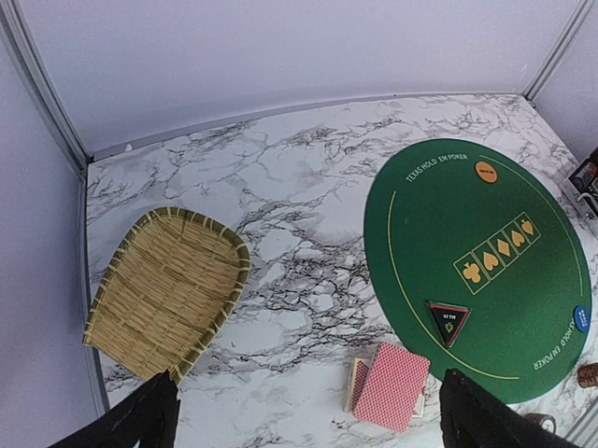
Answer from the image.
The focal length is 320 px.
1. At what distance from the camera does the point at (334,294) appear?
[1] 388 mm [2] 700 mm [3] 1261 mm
1
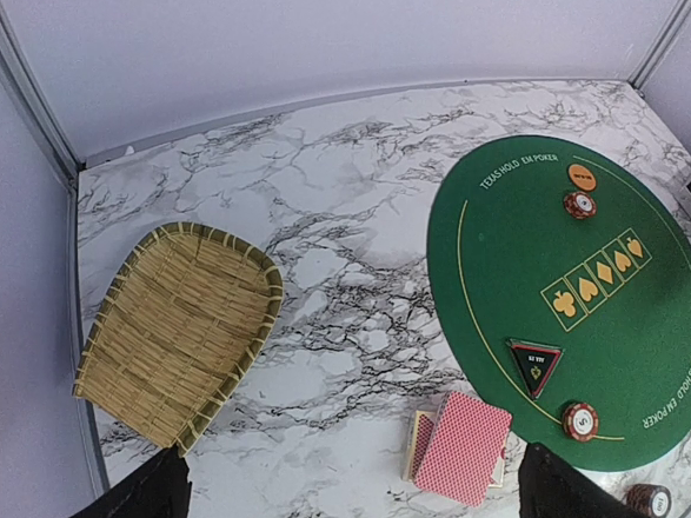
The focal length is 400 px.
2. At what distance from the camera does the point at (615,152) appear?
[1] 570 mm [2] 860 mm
1
